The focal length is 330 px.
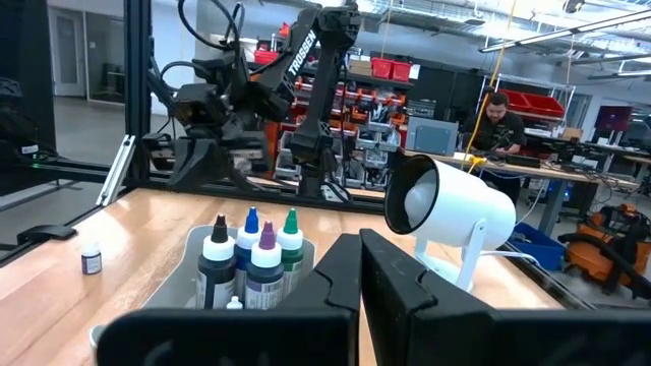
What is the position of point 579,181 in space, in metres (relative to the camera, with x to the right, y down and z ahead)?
(1.960, -0.022, 2.545)

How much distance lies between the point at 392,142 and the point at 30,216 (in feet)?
8.064

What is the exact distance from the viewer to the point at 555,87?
472.6cm

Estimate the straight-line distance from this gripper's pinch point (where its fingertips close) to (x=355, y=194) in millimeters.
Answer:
684

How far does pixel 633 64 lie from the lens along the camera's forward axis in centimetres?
457.4

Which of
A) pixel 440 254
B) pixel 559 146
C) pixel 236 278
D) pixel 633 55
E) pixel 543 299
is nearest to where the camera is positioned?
pixel 236 278

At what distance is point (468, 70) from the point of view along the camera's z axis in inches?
179.52

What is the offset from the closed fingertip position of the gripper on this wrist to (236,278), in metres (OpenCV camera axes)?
(-0.096, 0.070, 0.201)

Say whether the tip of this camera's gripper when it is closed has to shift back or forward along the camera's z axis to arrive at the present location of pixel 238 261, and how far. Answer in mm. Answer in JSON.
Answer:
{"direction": "forward", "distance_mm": 202}

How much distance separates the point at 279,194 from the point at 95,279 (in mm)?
379

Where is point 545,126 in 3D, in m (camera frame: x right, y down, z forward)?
(2.443, -0.648, 3.665)

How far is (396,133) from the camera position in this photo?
226.4 cm

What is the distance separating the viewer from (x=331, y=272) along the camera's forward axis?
0.240 feet

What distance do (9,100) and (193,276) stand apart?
23.51 inches

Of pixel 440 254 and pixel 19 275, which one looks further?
pixel 440 254

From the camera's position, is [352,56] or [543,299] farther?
[352,56]

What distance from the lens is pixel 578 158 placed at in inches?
125.21

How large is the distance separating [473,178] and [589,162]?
11.930ft

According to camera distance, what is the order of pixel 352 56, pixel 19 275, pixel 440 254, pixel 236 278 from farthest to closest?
pixel 352 56 → pixel 440 254 → pixel 19 275 → pixel 236 278

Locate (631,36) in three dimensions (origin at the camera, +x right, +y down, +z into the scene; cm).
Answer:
(403.9, -197.5, 436.4)

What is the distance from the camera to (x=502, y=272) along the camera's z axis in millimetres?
542

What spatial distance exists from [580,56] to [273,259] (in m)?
5.990

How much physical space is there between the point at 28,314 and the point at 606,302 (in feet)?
9.586

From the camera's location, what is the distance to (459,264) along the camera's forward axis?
54.9 centimetres

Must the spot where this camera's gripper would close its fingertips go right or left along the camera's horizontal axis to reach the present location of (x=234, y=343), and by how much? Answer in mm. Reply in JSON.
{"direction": "left", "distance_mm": 21}

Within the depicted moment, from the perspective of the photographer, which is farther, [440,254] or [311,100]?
[311,100]

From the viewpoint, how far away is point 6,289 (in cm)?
34.3
